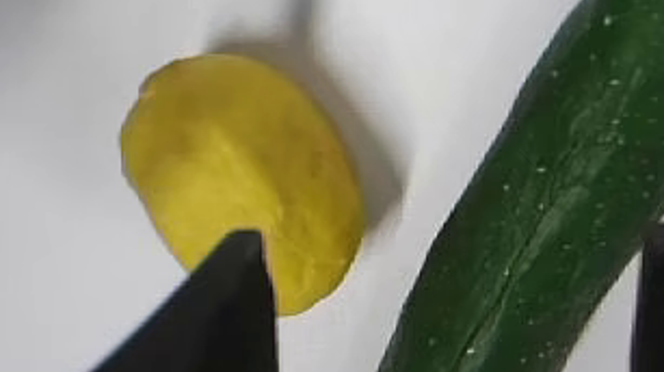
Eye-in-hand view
Query: Would a gripper nudging the cucumber straight to the image's vertical midline push it right or left?
Result: Left.
Query: Working leftmost-first in the camera view, which should be grasped before the other, the lemon or the cucumber?
Result: The lemon.
